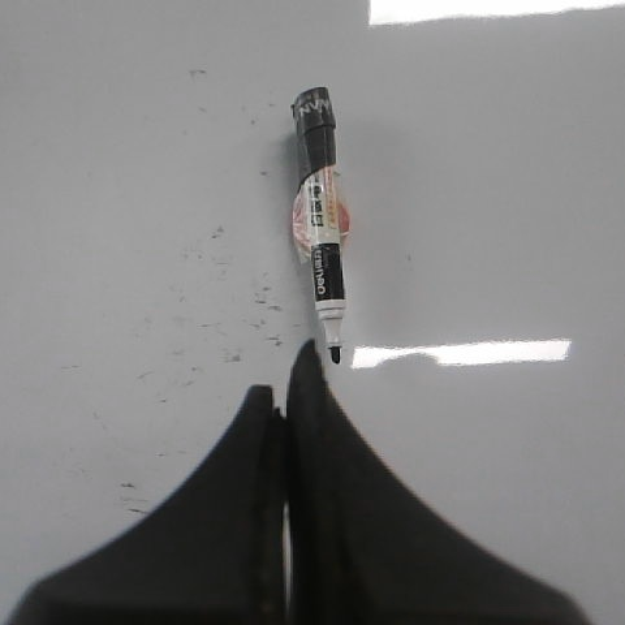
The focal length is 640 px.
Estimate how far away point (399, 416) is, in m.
0.32
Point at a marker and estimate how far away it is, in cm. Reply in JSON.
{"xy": [311, 110], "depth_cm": 31.8}
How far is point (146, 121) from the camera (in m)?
0.35
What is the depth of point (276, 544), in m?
0.08
